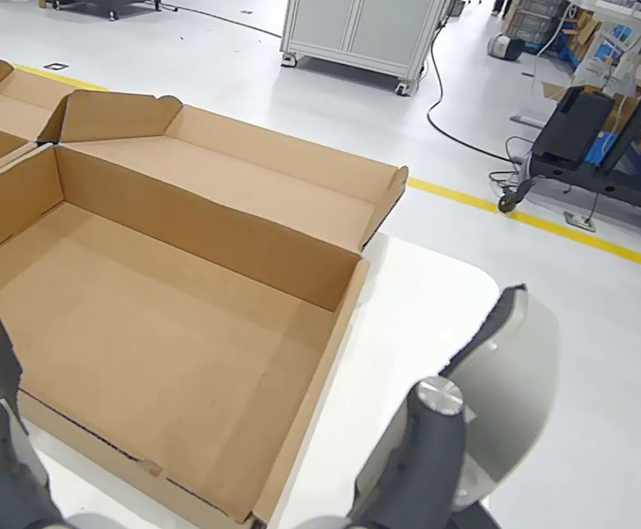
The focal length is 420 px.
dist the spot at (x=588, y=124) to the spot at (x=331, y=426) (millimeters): 1862
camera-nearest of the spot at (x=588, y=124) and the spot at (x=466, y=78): spot at (x=588, y=124)
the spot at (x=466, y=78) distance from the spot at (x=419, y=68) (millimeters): 777
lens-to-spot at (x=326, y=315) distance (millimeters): 380
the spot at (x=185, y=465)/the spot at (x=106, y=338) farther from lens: spot at (x=106, y=338)
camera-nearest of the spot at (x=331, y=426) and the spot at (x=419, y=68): spot at (x=331, y=426)
